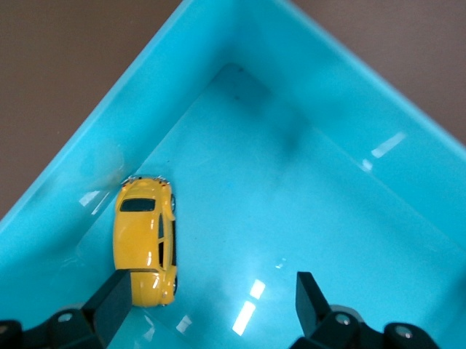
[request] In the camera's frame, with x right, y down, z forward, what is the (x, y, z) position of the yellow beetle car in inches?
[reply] (-2.8, 2.3, 8.7)
